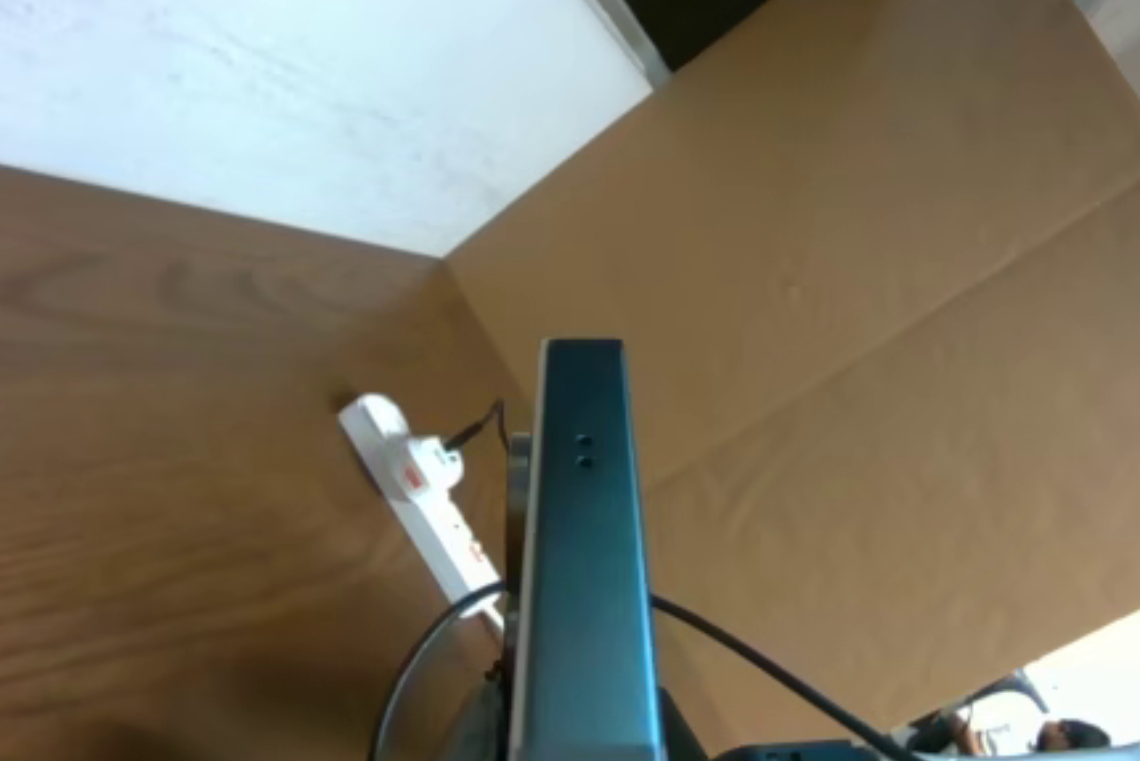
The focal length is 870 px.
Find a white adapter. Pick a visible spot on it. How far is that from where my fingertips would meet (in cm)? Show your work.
Where the fingertips would meet: at (588, 730), depth ~ 9.5 cm
White adapter: at (412, 462), depth ~ 72.1 cm
Forward = object depth - fingertip depth = 72.1 - 9.5 = 62.6 cm
Right of the fingertips ~ -15.4 cm
Down from the fingertips ~ -0.3 cm
Straight-line distance = sqrt(forward**2 + right**2 + down**2) = sqrt(62.6**2 + (-15.4)**2 + (-0.3)**2) = 64.5 cm
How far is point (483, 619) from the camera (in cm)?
77.3
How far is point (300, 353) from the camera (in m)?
0.76
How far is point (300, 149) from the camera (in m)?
0.76
